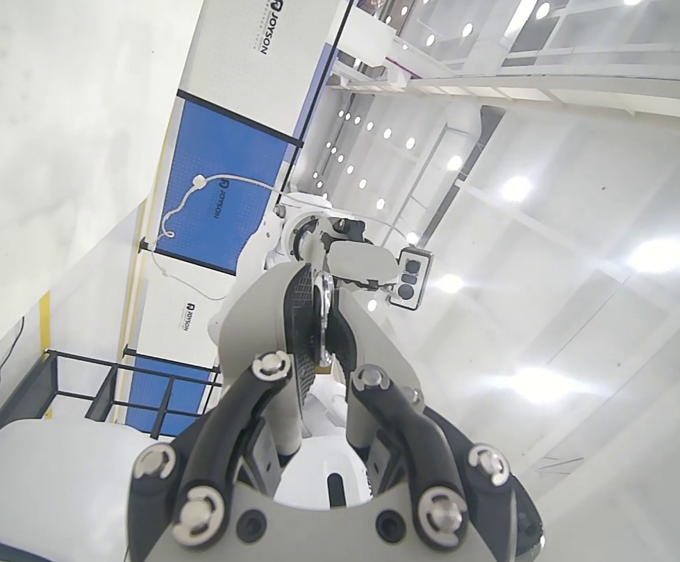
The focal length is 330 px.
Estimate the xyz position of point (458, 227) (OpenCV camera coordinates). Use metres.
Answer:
(3.289, -1.476, 9.424)

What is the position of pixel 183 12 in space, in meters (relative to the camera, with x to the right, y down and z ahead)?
(-0.217, -0.373, 0.448)

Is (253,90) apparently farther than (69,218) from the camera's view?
Yes

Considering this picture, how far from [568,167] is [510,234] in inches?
69.94

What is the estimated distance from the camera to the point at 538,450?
6.559m

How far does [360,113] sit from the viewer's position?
12.808 m

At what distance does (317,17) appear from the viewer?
251.9 centimetres

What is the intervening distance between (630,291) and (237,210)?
21.663 ft

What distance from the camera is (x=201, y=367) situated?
4468 millimetres

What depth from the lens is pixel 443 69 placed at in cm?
1017.4

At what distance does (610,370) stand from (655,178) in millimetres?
3401

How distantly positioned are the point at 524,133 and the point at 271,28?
7779 millimetres

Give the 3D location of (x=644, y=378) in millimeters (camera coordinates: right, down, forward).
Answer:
(4937, 1567, 5182)

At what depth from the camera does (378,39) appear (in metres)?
9.669

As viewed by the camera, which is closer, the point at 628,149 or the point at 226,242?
the point at 226,242

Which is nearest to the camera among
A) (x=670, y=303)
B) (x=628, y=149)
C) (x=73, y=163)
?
(x=73, y=163)

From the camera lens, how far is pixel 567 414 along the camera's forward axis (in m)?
6.240

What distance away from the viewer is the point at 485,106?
9.554m

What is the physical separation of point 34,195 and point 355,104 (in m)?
14.033

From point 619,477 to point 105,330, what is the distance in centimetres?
757.4

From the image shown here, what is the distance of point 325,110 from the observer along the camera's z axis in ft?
41.493

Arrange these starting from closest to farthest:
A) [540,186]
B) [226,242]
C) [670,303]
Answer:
1. [226,242]
2. [670,303]
3. [540,186]

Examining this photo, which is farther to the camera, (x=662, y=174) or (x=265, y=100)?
(x=662, y=174)
